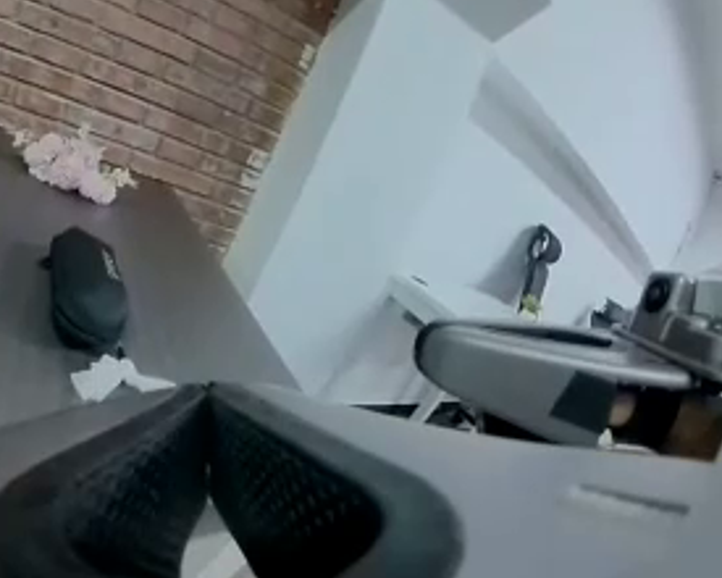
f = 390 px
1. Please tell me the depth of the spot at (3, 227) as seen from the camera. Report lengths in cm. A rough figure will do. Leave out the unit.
32
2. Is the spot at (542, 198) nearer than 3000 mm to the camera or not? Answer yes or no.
Yes.
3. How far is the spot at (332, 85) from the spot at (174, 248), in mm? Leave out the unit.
572
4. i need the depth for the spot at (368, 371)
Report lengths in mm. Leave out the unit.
1711
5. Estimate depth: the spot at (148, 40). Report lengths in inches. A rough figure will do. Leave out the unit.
26
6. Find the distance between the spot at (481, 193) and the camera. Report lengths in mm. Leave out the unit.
1668
